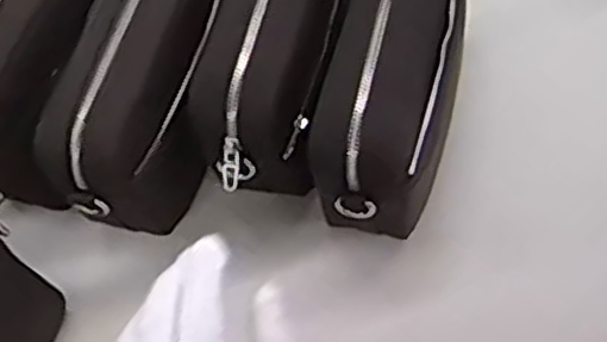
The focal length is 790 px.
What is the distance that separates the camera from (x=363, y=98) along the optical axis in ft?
1.483

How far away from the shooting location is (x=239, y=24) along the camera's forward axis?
1.573 ft

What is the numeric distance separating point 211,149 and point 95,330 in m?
0.154

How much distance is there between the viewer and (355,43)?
457 millimetres

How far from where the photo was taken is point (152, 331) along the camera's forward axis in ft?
1.352

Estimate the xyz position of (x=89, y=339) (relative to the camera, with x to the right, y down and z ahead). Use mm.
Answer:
(-135, 108, 544)

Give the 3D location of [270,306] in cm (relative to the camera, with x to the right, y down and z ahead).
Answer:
(-1.6, 7.2, 43.5)

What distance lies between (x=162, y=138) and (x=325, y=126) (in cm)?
9.7

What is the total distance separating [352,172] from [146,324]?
0.134 m

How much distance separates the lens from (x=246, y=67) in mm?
472

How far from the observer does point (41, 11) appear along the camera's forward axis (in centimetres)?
50.6

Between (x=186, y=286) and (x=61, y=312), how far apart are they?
0.471 feet

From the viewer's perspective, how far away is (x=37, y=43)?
0.497m

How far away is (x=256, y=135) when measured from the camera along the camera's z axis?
47.5 centimetres

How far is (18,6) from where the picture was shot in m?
0.509

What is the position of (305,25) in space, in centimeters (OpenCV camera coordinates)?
(0.2, -9.1, 49.7)
